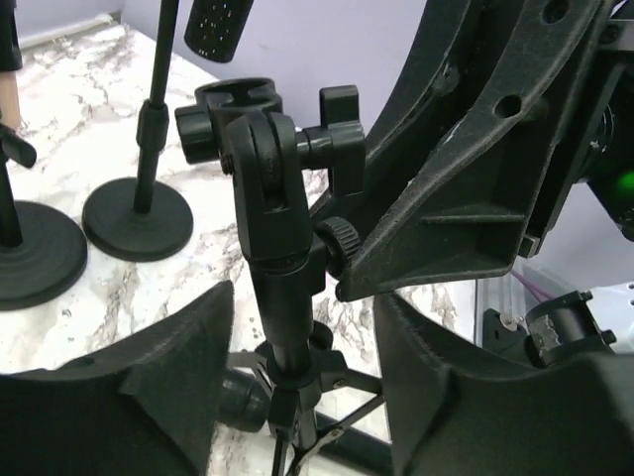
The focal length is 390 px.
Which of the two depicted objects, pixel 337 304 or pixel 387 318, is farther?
pixel 337 304

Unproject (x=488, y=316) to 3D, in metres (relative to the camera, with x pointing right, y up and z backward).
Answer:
(0.240, -0.105, -0.550)

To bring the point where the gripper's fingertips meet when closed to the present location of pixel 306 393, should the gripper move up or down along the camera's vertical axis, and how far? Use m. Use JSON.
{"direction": "down", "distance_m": 0.037}

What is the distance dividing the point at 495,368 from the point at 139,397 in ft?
0.214

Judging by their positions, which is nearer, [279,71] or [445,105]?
[445,105]

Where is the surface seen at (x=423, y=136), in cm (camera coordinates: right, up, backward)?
(4.1, 4.2, -15.3)

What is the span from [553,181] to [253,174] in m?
0.125

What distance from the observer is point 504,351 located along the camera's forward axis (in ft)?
1.636

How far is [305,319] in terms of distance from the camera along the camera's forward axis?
0.128 m

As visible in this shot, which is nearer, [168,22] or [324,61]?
[168,22]

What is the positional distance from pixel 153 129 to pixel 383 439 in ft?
1.187

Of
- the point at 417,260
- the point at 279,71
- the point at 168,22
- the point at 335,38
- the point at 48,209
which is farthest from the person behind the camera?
the point at 279,71

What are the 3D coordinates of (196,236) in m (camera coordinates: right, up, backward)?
(-0.141, 0.007, -0.443)

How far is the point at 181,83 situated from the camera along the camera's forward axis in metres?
0.612

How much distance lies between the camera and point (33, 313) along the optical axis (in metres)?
0.325

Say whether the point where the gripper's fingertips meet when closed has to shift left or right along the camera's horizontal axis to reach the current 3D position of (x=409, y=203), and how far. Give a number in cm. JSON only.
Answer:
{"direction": "right", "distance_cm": 3.6}

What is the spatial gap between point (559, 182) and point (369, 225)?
0.077 m

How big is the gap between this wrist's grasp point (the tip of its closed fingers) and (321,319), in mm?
303

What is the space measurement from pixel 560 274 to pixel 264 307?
2.480 feet

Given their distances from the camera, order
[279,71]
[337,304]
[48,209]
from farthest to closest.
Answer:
[279,71]
[337,304]
[48,209]

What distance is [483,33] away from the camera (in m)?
0.150

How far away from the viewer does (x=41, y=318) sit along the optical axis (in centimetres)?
32.6

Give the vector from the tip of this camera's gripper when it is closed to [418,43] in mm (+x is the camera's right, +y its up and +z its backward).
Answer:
(46, 100, -7)

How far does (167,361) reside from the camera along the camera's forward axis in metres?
0.084

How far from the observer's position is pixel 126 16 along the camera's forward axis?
682 millimetres

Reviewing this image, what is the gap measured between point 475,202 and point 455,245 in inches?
0.70

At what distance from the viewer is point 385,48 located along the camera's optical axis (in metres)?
0.581
